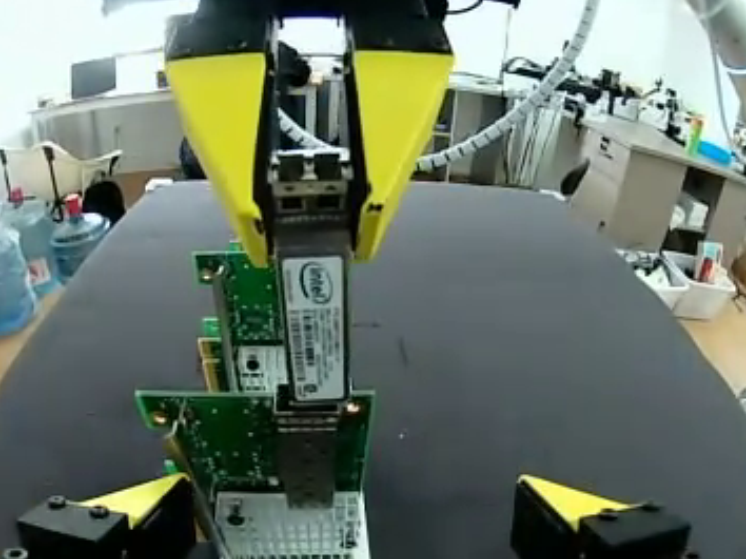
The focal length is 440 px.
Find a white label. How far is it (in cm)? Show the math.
Location: (315, 300)
Opposite edges: (312, 257), (315, 399)
Apparent size = √((315 - 312)² + (399 - 257)²) = 142 px
Physical size ≈ 3.4 cm
Depth = focal length · physical size / apparent size = 440 · 3.4 / 142 = 10.5 cm
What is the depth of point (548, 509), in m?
0.086
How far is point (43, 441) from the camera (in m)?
0.253
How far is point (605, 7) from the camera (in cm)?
209.9
